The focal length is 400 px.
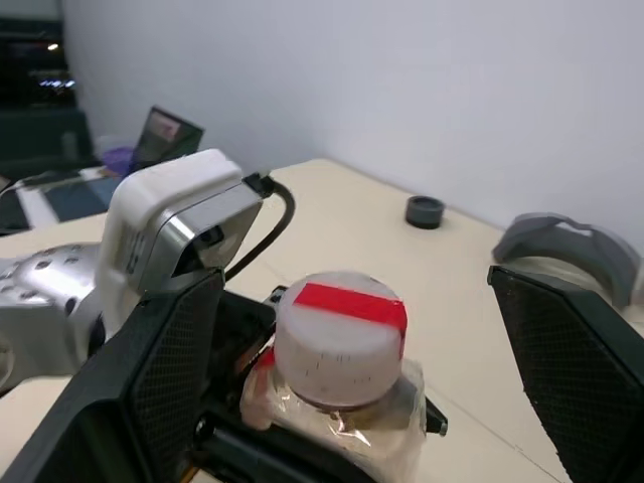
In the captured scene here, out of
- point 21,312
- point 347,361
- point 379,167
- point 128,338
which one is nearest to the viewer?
point 128,338

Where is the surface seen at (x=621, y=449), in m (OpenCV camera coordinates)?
(0.047, 0.032, 0.061)

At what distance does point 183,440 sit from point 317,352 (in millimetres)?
34

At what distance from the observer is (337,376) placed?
0.320 ft

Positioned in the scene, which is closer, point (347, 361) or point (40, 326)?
point (347, 361)

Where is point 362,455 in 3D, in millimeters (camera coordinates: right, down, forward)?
(12, 56, 104)

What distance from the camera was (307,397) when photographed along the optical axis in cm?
10.5

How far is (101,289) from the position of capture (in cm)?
13.6

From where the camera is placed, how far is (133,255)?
12.0 cm

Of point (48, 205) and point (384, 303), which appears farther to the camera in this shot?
point (48, 205)

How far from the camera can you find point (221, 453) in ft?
0.40

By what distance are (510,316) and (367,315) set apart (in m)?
0.03

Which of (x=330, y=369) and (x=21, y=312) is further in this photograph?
(x=21, y=312)

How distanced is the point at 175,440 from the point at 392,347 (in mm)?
54

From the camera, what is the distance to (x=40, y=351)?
0.18 m

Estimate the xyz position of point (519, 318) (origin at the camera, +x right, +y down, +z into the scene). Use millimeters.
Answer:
(46, 18, 89)

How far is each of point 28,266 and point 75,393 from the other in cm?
16.7

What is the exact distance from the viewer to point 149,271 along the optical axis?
0.396 ft

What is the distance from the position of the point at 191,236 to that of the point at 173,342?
4.7 centimetres

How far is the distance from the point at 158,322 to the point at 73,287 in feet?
0.45

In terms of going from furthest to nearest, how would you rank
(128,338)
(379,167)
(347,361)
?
(379,167), (347,361), (128,338)

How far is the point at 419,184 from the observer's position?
27.94 inches

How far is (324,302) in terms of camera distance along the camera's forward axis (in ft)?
0.35
